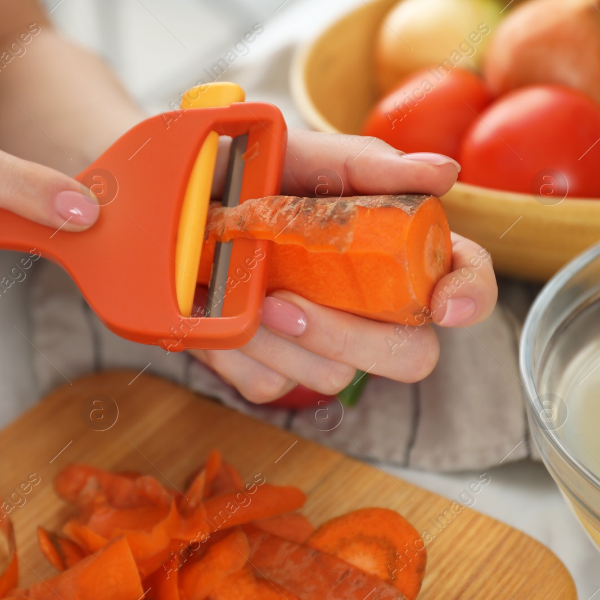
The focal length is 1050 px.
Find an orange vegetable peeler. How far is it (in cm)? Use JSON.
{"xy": [150, 223], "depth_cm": 29.8}
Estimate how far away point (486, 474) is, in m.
0.361
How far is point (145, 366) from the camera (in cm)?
40.2
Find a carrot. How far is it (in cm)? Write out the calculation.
Pixel: (345, 250)
Opposite edges: (207, 229), (450, 265)
Apparent size = √((450 − 207)² + (265 − 229)²) = 246 px
Physical size ≈ 6.7 cm
Distance from the camera = focal length × physical size / apparent size = 1050 × 6.7 / 246 = 28.6 cm
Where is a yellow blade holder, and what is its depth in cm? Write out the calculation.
Pixel: (198, 193)
Opposite edges: (181, 313), (216, 82)
Apparent size = √((216 − 181)² + (313 − 82)²) = 234 px
Physical size ≈ 6.6 cm
Distance from the camera = focal length × physical size / apparent size = 1050 × 6.6 / 234 = 29.6 cm
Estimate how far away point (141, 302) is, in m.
0.299
